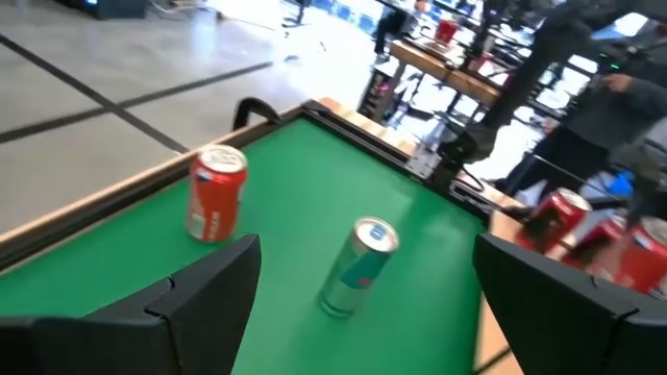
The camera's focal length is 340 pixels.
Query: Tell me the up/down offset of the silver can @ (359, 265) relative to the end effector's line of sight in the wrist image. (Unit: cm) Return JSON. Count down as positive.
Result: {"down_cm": 14.7}
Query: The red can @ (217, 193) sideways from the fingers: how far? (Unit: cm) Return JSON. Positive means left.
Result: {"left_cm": 14.8}
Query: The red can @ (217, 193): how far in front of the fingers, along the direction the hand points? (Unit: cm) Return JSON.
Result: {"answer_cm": 26.7}
